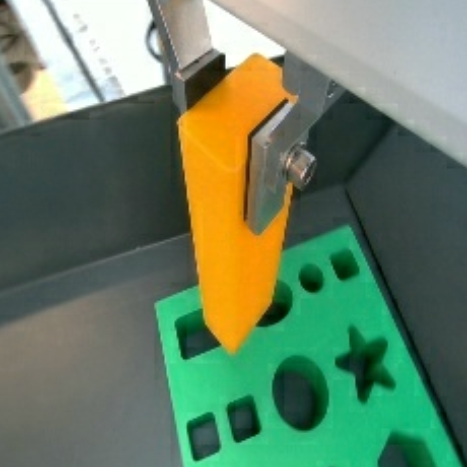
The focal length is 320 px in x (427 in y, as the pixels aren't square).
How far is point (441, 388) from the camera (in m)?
0.329
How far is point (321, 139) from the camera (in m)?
0.385
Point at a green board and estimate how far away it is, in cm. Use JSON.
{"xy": [325, 405], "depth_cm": 29.9}
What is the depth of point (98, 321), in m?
0.383
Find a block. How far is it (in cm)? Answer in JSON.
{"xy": [238, 269], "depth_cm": 16.6}
